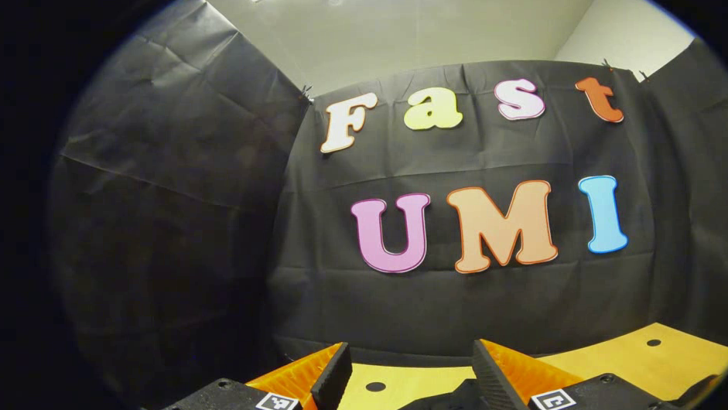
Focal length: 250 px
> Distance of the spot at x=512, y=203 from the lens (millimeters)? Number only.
645
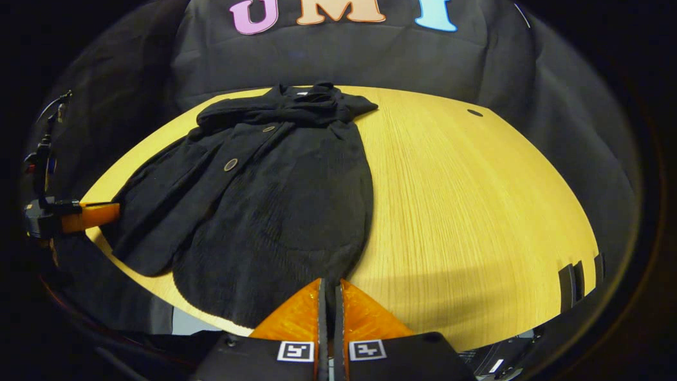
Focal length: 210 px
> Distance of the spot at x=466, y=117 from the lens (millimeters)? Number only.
507
